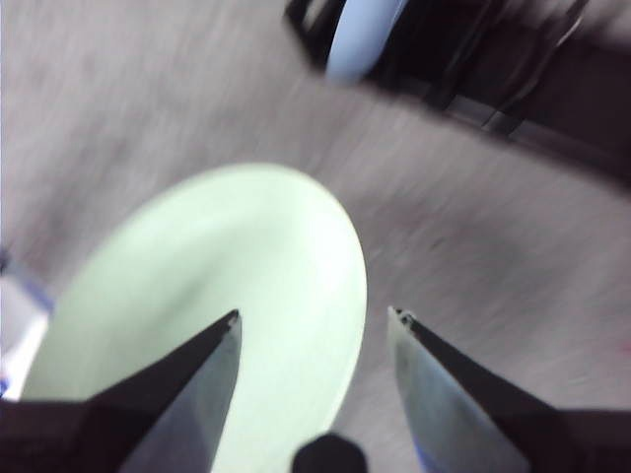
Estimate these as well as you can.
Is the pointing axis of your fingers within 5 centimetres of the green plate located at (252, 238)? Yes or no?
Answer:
No.
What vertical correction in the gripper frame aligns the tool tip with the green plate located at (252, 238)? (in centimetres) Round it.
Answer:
down: 4
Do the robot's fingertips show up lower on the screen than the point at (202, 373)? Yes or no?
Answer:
No.
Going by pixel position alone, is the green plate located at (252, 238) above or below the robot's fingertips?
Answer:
Above.
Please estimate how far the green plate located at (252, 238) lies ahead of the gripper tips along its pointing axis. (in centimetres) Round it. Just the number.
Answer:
18
